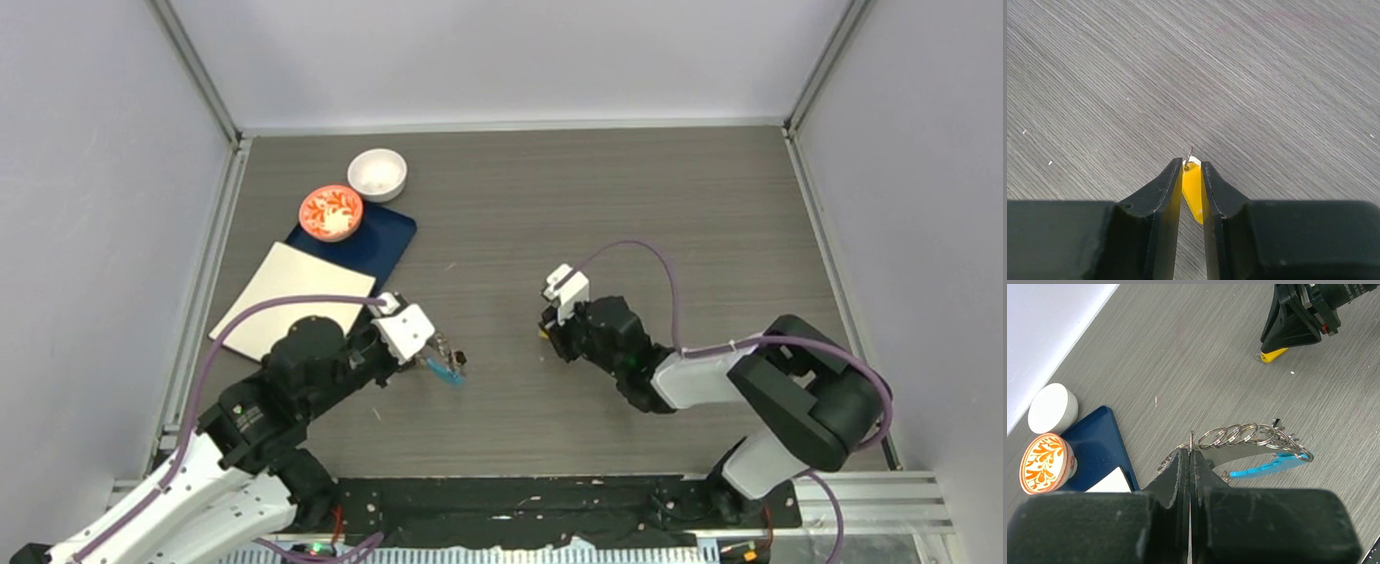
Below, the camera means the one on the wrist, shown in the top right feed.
Estimate the distance between the fingertips and the yellow tag located at column 1192, row 189.
a. 26 millimetres
b. 48 millimetres
Answer: a
